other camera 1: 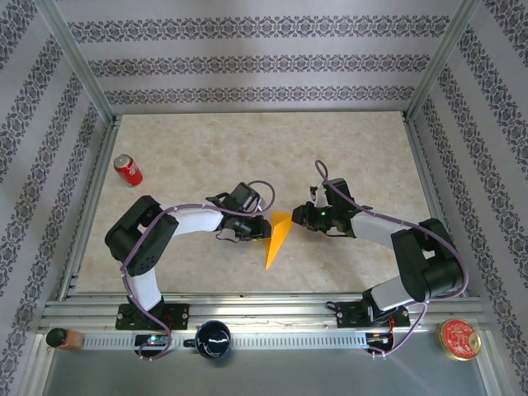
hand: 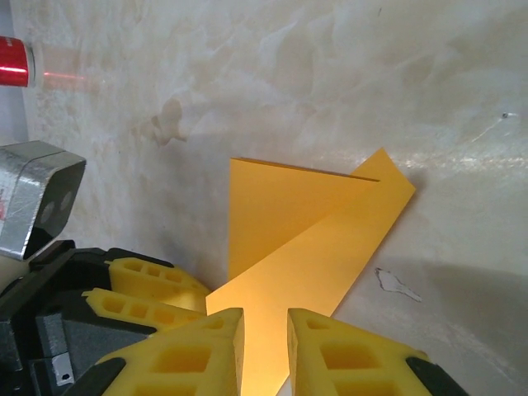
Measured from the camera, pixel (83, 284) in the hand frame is 0.17 metres away.
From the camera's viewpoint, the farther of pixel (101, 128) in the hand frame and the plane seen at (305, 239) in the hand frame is pixel (101, 128) in the hand frame.
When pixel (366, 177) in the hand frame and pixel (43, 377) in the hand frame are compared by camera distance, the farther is pixel (43, 377) in the hand frame.
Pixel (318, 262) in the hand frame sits 0.12 metres from the camera.
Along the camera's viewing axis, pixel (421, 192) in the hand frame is 0.10 metres out.
